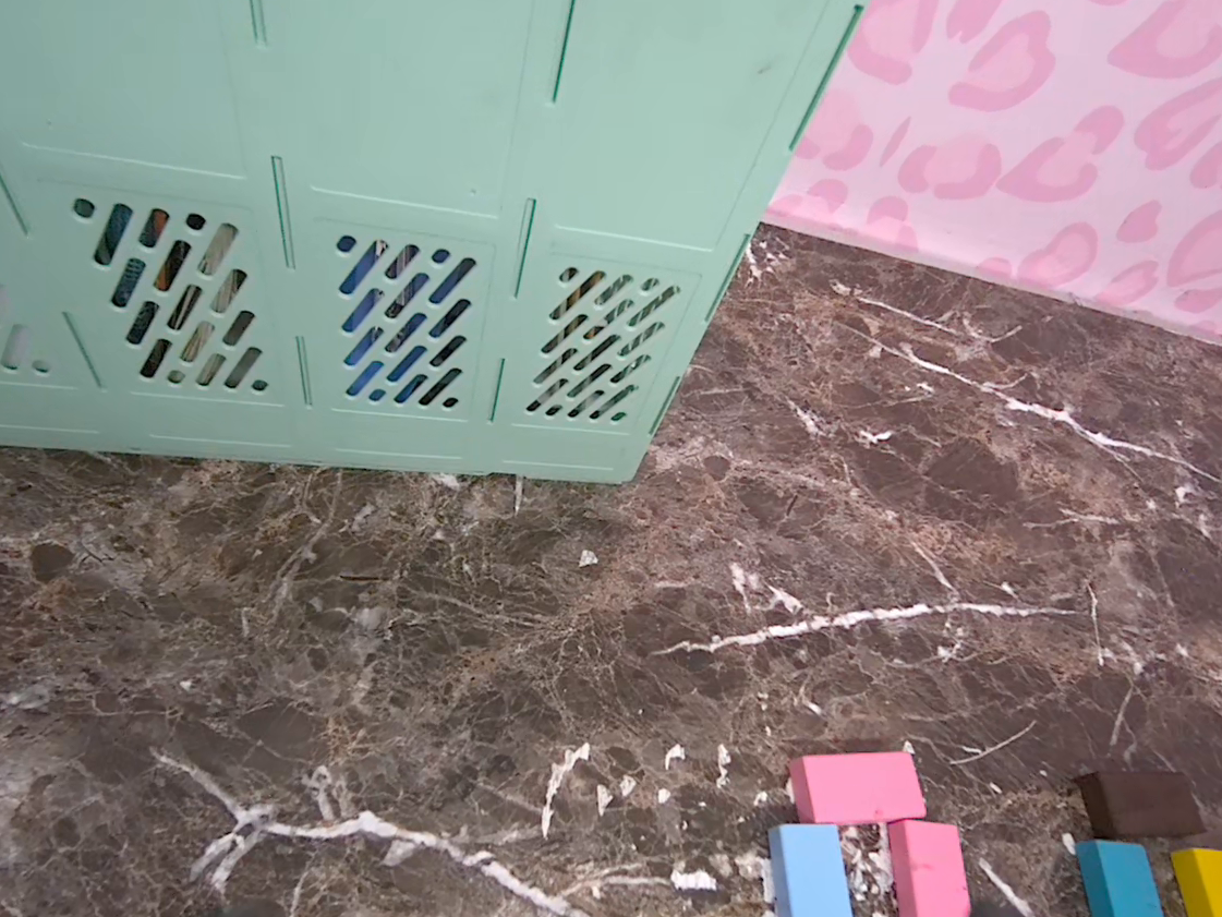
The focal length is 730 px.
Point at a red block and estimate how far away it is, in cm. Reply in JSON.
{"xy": [848, 789], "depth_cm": 34.3}
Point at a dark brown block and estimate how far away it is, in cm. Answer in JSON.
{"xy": [1139, 803], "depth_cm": 38.7}
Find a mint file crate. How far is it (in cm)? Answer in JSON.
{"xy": [311, 171], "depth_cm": 23.3}
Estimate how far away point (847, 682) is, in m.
0.386
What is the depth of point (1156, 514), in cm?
51.1
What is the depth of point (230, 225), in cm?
24.7
